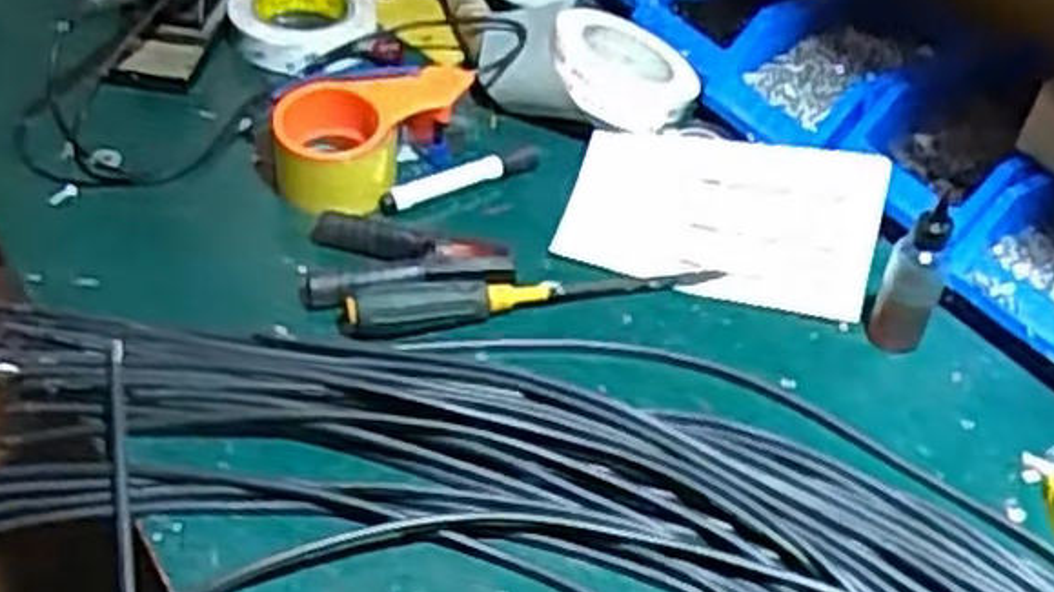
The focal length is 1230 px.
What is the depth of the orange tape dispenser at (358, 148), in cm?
88.9
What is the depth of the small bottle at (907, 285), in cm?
77.1
